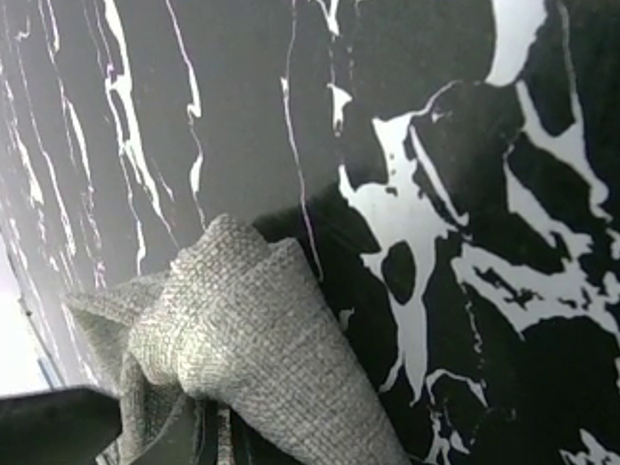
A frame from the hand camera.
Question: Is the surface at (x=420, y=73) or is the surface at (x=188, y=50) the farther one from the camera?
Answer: the surface at (x=188, y=50)

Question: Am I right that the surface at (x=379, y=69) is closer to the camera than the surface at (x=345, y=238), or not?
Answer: yes

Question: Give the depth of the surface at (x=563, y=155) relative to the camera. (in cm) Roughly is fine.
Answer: 7 cm

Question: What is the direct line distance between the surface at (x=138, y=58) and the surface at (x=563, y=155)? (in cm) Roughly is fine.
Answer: 11 cm

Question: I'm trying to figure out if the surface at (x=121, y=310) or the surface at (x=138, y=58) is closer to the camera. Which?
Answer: the surface at (x=121, y=310)

